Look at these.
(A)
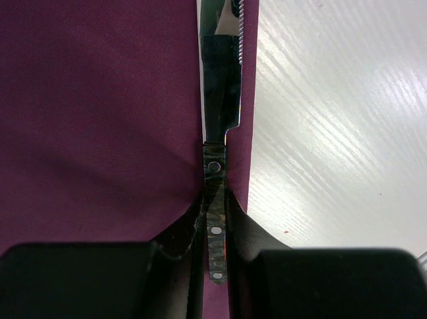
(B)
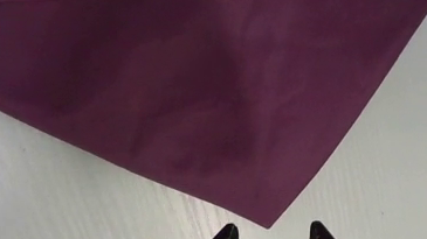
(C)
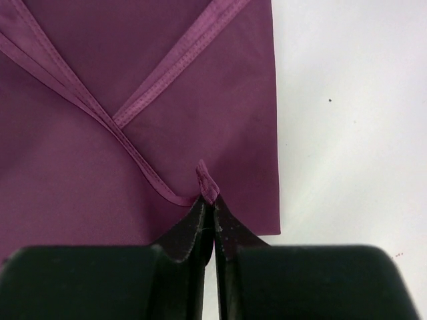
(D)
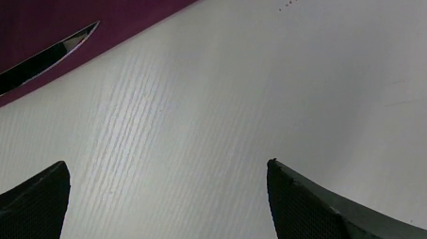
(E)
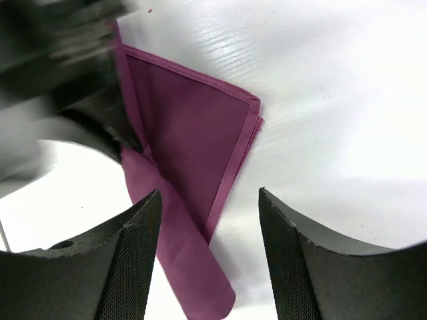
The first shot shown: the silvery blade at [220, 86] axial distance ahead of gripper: 0.02 m.
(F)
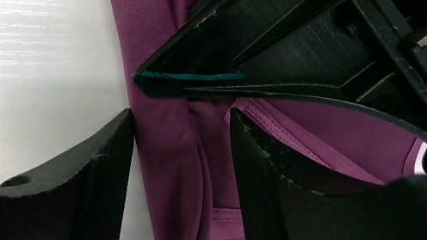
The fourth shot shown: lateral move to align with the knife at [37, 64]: Left by 0.11 m.
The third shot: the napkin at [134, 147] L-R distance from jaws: Left by 0.05 m.
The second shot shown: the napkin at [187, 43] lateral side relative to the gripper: Left.
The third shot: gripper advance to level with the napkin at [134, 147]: 0.04 m.
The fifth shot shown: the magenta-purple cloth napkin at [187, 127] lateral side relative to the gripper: Left.
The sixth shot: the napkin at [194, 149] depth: 0.16 m.
